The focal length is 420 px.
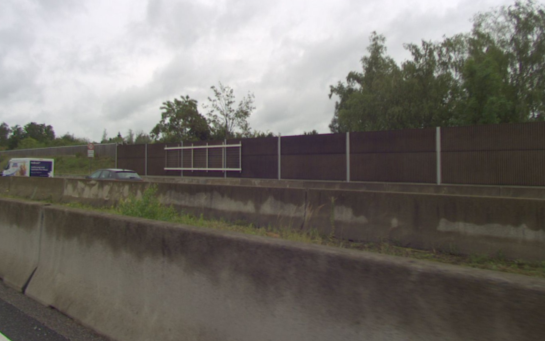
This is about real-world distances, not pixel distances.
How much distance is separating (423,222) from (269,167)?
25371mm

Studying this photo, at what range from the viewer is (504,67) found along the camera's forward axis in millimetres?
39502

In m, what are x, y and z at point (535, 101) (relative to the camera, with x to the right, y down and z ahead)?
(21.05, -5.36, 33.90)

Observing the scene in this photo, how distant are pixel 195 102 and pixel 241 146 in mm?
28211

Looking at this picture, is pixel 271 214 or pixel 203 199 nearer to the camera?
pixel 271 214

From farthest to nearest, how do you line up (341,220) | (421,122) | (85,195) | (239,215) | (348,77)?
(348,77)
(421,122)
(85,195)
(239,215)
(341,220)

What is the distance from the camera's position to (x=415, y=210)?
25.1 feet

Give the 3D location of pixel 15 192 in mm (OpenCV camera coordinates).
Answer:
(-12305, 1036, 20160)

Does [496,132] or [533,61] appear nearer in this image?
[496,132]

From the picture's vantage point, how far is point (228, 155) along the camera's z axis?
35.8 meters

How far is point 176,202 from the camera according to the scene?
12109 mm

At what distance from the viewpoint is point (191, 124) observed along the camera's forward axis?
54.0m

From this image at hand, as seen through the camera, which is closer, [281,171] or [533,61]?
[281,171]

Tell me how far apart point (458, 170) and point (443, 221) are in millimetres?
18080

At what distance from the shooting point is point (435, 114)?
3342 centimetres

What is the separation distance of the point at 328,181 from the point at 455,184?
844 centimetres

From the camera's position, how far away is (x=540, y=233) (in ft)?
21.0

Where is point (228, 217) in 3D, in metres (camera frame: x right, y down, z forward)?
(-1.09, 1.12, 10.52)

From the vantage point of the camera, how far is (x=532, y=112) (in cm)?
3486

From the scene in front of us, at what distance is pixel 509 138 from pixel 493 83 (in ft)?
35.4

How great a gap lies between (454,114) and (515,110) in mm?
4943

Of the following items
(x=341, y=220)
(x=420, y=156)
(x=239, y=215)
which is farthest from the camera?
(x=420, y=156)

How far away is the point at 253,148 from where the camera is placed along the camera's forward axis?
1333 inches
